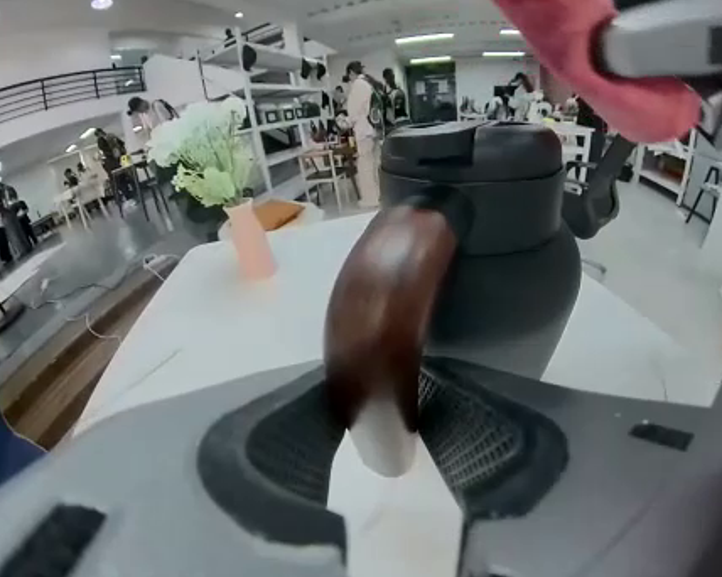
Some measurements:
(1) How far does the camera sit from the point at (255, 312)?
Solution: Around 35.5 cm
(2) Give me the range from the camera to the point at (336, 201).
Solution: Around 287.2 cm
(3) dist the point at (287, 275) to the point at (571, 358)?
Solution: Around 40.2 cm
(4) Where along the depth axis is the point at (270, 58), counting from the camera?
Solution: Around 199.5 cm
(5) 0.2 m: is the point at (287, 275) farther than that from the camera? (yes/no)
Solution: Yes
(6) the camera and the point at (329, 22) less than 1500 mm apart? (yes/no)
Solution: No
